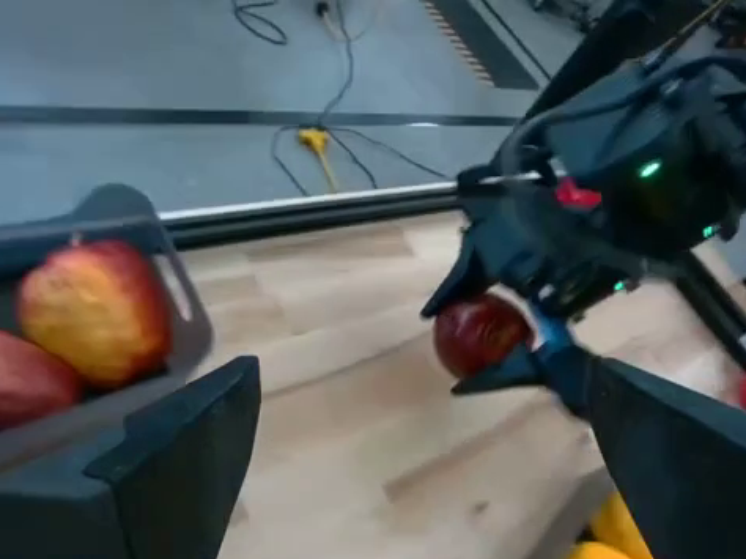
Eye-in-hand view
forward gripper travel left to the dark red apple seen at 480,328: 25 centimetres
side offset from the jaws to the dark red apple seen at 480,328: right by 6 centimetres
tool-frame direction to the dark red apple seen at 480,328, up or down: down
